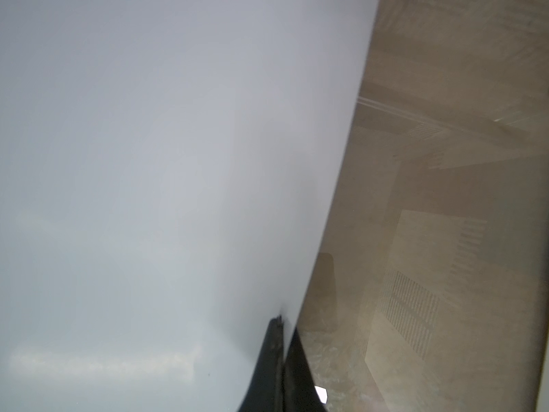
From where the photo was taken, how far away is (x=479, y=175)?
12.2cm

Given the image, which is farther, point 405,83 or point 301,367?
point 405,83

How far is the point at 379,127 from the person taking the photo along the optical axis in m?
0.122

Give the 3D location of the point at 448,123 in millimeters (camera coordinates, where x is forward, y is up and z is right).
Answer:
(122, 42, 94)

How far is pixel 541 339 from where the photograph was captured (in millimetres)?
123

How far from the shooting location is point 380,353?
0.127 m

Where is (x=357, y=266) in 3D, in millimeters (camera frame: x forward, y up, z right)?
(126, -31, 45)

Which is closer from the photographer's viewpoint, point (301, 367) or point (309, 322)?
point (301, 367)

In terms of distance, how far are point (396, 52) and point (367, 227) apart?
0.089m

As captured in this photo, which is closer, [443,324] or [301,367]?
[301,367]

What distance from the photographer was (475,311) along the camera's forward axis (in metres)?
0.124

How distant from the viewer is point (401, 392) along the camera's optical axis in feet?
0.418

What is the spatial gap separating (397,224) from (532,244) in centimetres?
7.4

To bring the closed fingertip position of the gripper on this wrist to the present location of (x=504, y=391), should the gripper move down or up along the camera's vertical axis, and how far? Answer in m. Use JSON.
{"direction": "down", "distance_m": 0.046}

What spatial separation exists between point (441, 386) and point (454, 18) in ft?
0.615

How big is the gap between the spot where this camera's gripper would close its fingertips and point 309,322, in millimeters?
39

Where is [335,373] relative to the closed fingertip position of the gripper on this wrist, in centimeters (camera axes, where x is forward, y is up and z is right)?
(3.4, -3.8, 3.2)

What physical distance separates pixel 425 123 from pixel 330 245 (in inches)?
3.17

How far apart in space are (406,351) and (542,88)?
0.152 meters

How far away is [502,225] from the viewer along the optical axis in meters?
0.122

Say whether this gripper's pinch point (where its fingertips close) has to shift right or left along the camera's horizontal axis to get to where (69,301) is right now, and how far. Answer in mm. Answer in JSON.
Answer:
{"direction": "left", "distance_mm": 81}

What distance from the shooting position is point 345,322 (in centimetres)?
12.7

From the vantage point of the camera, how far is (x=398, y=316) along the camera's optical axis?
0.126 meters

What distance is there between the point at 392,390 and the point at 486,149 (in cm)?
13.3

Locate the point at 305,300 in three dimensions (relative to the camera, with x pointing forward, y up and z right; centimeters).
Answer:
(12.6, -4.8, 1.7)
